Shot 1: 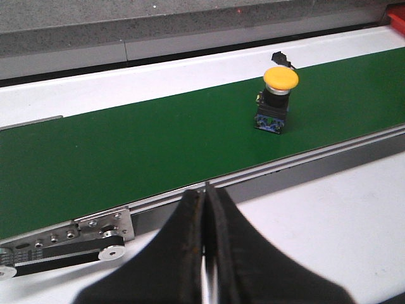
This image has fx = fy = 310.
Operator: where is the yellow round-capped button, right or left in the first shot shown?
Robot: right
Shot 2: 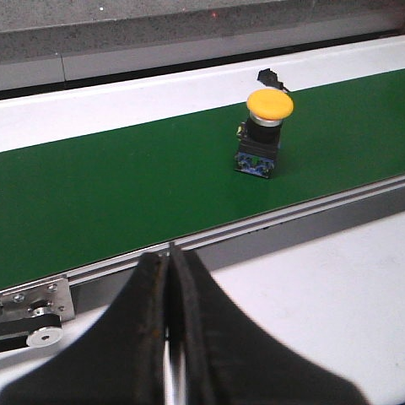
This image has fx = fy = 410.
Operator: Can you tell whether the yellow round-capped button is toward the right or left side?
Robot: right
